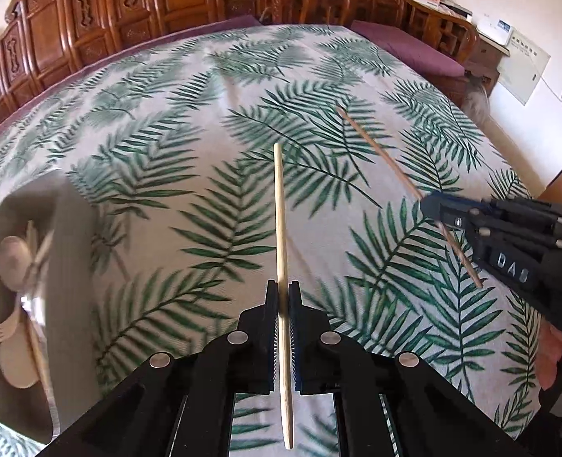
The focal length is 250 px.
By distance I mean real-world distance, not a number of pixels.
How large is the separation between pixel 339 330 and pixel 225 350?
3.78 inches

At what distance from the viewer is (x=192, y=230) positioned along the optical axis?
18.0 cm

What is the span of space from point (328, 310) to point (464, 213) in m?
0.107

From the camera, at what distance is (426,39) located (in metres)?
0.834

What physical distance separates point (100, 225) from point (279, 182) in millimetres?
161

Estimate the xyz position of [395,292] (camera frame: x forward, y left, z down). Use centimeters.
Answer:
(16.0, -8.1, 4.5)

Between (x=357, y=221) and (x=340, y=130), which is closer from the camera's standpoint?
(x=357, y=221)

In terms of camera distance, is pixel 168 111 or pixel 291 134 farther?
pixel 168 111

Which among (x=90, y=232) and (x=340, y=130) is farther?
(x=340, y=130)

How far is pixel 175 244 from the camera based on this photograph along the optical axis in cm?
17.4

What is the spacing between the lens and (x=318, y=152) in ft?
0.736

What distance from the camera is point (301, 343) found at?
0.076m

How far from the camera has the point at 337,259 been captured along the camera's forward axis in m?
0.172

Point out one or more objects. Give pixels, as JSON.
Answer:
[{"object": "pale wooden chopstick", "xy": [281, 210]}, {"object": "fork", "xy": [0, 332]}, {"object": "white tray", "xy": [45, 202]}]

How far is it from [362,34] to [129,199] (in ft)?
3.143

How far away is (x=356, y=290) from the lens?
0.161m

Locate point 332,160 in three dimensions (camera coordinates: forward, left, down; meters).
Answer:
(0.220, -0.047, -0.062)

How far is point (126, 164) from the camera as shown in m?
0.212
